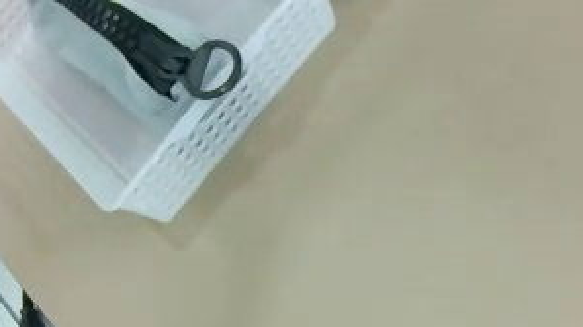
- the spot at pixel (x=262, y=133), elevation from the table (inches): 0
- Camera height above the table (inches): 17
